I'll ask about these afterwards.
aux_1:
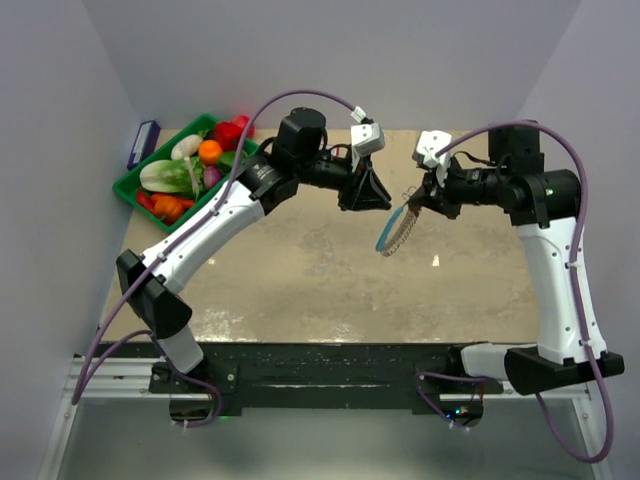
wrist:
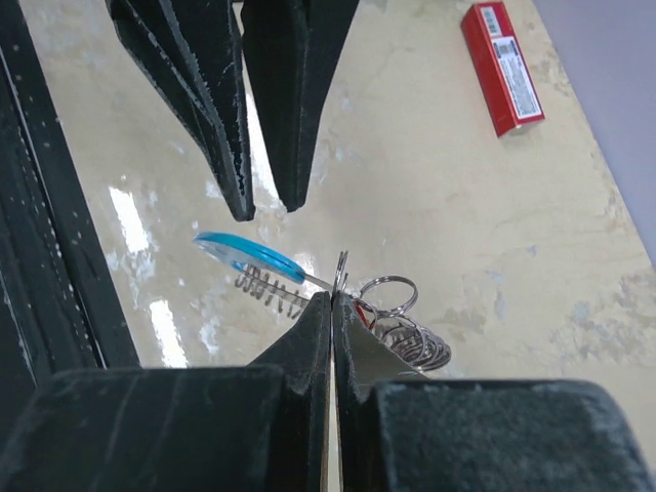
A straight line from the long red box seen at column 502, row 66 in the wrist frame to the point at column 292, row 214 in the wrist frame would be 0.354m long.
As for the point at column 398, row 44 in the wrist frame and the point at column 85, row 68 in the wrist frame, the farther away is the point at column 398, row 44 in the wrist frame.
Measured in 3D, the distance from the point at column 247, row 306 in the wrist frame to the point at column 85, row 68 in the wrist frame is 0.357m.
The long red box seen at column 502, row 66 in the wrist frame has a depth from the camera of 0.548m.
